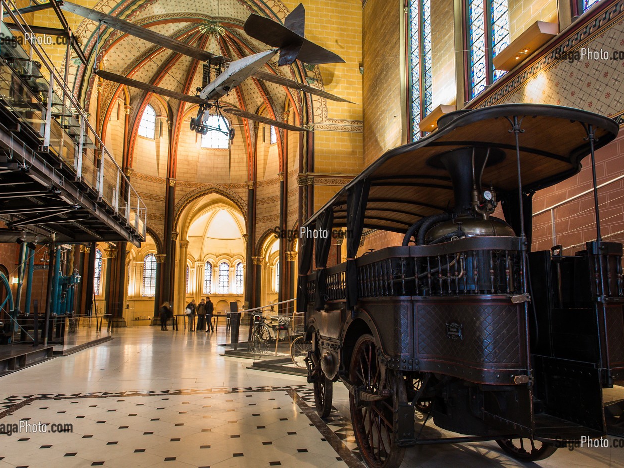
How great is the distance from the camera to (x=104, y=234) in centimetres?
1282

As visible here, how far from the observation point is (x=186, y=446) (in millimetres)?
4324

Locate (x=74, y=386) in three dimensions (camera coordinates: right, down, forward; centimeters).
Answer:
(-360, 232, 714)

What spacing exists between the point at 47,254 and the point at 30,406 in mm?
11866

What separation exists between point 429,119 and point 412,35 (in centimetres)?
488

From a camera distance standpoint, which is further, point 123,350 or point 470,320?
point 123,350

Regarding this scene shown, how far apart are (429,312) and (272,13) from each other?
17.6 metres

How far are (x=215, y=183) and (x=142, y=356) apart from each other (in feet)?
54.6

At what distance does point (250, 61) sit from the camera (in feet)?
40.4

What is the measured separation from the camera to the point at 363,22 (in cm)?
1840

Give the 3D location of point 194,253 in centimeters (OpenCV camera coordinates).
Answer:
(-816, 132, 3265)

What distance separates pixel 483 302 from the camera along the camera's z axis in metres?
2.78

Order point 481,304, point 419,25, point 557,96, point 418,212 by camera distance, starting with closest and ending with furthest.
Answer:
point 481,304, point 418,212, point 557,96, point 419,25

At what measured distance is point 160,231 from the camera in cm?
2537

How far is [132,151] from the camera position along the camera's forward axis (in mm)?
24358

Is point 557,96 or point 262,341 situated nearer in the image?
point 557,96

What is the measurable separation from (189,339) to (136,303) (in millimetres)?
12638

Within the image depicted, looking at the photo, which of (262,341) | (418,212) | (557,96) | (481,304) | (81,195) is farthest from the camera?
(262,341)

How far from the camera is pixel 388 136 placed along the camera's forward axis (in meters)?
15.3

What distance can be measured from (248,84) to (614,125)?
953 inches

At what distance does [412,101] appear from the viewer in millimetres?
13710

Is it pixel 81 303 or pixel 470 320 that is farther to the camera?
pixel 81 303

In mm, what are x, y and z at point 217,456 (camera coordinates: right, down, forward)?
(-810, 1903, 4030)
